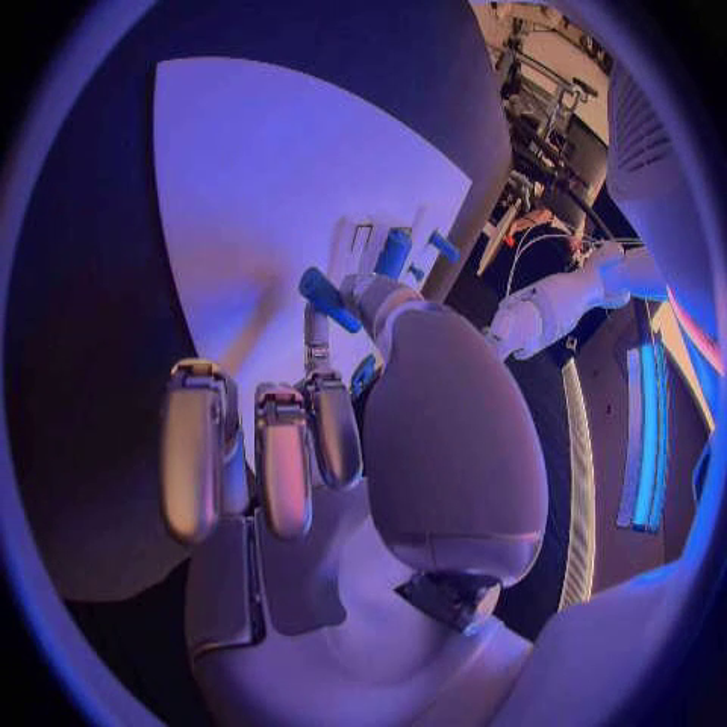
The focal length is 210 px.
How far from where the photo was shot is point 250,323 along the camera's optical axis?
0.406 ft

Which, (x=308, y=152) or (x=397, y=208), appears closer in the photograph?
(x=308, y=152)

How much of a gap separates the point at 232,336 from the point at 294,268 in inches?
2.14

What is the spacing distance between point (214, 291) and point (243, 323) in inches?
1.18

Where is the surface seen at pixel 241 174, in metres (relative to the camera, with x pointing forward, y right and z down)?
(0.067, -0.052, -0.067)

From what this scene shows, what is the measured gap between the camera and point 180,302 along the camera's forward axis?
0.08 meters

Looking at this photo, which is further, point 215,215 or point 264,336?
point 264,336

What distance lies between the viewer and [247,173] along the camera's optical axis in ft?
0.22

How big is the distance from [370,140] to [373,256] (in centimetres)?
7.4

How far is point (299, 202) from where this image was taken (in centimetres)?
9.8

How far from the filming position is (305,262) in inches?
5.14

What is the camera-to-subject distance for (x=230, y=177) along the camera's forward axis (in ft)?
0.21

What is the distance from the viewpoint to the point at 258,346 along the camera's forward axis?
141mm

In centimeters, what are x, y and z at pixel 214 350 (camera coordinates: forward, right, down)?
(10.9, -9.0, -0.6)

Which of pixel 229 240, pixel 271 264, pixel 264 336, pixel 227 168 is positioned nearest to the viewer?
pixel 227 168

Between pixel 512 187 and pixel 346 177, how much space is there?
1595 millimetres

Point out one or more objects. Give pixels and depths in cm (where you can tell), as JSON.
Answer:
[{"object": "board", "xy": [273, 182], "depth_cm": 8.0}, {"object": "short blue peg", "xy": [327, 297]}]

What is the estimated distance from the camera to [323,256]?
140 millimetres
